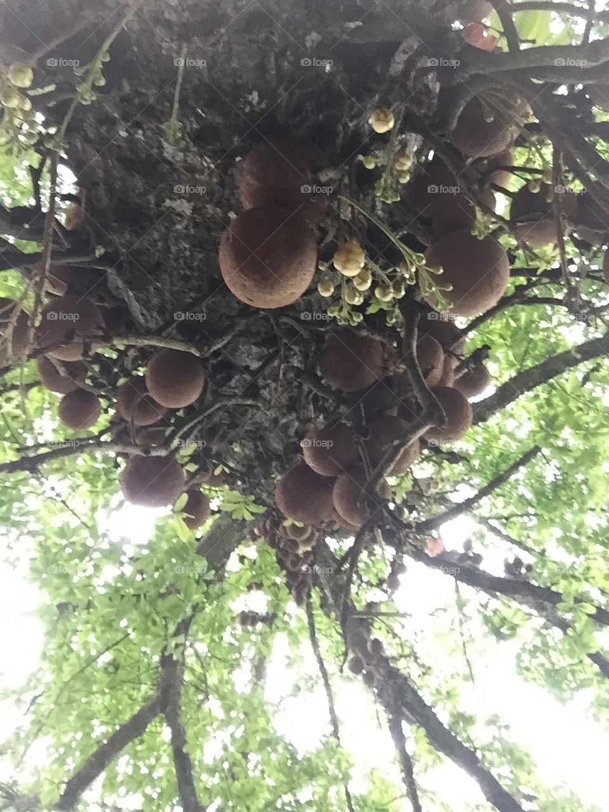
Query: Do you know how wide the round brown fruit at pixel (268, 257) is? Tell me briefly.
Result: roughly 0.2 meters
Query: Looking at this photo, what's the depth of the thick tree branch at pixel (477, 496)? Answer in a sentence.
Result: The camera is 2.3 meters from the thick tree branch at pixel (477, 496).
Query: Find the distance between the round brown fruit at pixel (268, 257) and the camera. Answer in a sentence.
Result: It's roughly 1.6 meters from the lens.
